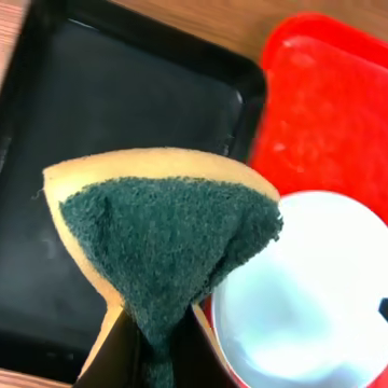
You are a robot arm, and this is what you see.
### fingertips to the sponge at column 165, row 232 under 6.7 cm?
yes

